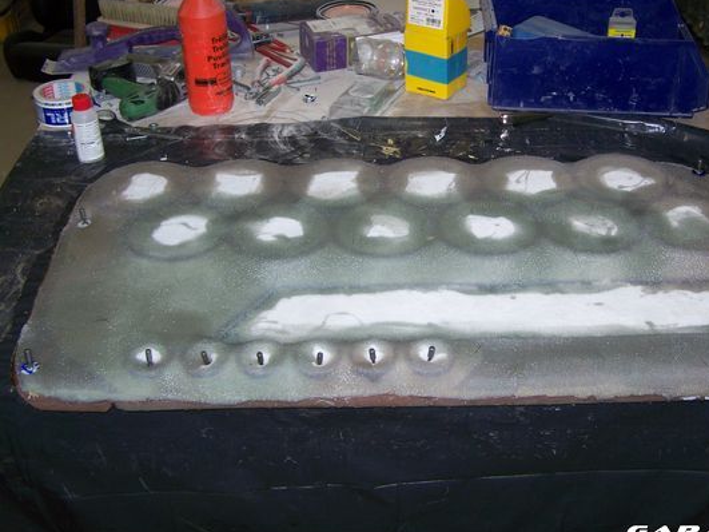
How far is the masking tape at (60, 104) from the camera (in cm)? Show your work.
Edge pixels: (32, 93), (89, 93)
Actual size ≈ 10.0 cm
Size in the image = 89 - 32 = 57 px
Focal length ≈ 940 px
Distance from the camera = focal length * actual size / size in the image = 940 * 10.0 / 57 = 164.9 cm
